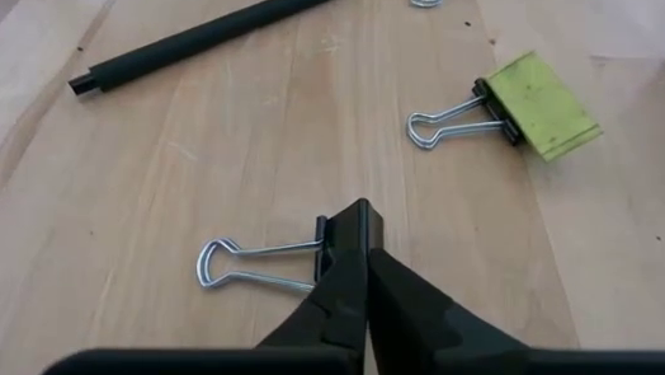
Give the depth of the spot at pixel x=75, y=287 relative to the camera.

119 mm

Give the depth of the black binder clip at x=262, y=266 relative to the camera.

127 mm

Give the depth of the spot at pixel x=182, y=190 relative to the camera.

142 mm

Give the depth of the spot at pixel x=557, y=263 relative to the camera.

133 mm

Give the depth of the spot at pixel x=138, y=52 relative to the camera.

171 mm

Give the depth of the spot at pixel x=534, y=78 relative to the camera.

156 mm

